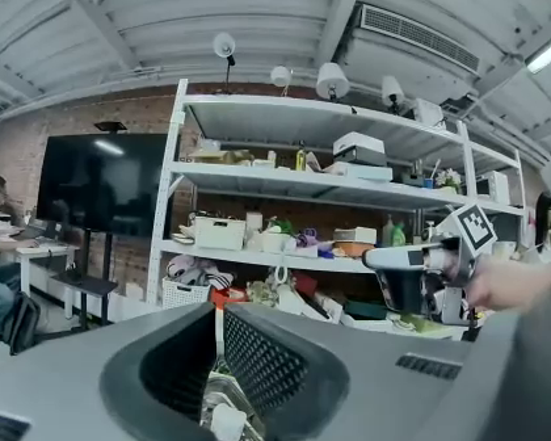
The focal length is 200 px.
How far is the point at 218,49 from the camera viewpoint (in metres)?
0.966

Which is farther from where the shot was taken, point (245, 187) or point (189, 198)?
point (189, 198)

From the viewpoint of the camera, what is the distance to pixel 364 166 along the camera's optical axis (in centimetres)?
102.7

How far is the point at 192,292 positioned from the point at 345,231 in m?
0.941

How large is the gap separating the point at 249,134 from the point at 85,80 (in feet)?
7.736

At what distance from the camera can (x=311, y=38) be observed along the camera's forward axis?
1463 mm

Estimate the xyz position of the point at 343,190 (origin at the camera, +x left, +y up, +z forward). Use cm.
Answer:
(-41.8, 17.6, 122.7)

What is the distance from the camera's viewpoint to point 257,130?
53.44 inches

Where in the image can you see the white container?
[227, 423]

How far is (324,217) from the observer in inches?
65.17

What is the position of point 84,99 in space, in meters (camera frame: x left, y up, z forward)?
(2.188, 1.469, 1.383)

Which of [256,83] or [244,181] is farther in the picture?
[256,83]

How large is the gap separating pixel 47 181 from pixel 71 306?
125.3 centimetres

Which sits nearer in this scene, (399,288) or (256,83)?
(399,288)

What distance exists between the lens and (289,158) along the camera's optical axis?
5.391 feet

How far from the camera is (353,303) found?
1.141 metres

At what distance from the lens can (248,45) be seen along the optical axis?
4.981 feet

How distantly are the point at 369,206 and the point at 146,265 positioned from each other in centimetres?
199.5
